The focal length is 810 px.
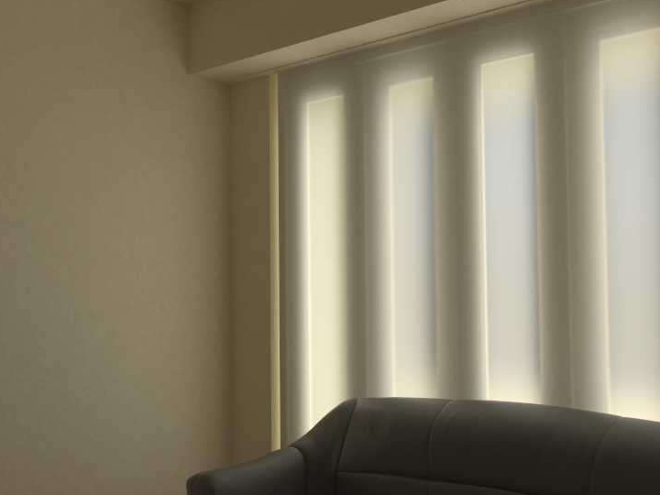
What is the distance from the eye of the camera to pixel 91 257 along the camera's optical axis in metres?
4.14

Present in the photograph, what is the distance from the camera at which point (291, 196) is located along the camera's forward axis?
4.44 meters

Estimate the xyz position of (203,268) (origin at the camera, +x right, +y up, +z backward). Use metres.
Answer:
(-0.72, -0.12, -4.66)

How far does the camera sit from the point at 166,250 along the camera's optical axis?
14.7ft

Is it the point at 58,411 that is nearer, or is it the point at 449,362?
the point at 449,362

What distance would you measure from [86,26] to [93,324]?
151 cm

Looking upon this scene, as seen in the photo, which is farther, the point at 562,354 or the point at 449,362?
the point at 449,362

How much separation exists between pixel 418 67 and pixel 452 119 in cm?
34

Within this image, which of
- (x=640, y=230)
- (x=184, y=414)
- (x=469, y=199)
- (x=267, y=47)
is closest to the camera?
(x=640, y=230)

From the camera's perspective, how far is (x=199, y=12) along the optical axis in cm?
458

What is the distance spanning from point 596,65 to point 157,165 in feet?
7.76

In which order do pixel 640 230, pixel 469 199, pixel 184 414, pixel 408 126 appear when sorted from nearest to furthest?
pixel 640 230
pixel 469 199
pixel 408 126
pixel 184 414

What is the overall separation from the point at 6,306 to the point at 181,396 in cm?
112

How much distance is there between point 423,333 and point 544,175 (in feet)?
3.09

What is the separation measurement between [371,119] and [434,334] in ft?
3.67

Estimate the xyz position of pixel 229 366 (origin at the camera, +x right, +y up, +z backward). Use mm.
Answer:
(-586, -695, -4773)

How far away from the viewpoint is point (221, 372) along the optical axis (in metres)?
4.73

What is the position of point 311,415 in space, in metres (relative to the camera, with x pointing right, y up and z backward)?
(-0.10, -0.89, -4.29)

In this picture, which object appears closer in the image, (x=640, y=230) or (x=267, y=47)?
(x=640, y=230)

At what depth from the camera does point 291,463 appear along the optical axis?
3566 millimetres

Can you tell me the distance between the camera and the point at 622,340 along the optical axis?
3.15 metres

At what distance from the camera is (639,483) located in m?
2.67

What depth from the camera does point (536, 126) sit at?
343 centimetres
